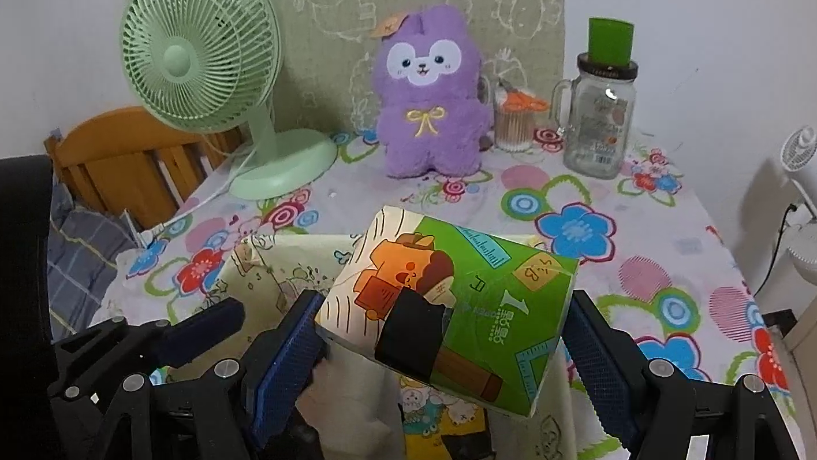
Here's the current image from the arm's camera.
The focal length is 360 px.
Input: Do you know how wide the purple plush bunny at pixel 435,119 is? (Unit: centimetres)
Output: 11.9 cm
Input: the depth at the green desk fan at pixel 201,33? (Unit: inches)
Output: 10.2 in
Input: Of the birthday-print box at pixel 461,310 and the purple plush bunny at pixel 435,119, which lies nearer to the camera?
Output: the birthday-print box
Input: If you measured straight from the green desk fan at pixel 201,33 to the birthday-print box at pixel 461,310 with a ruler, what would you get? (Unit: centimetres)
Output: 35.0 cm
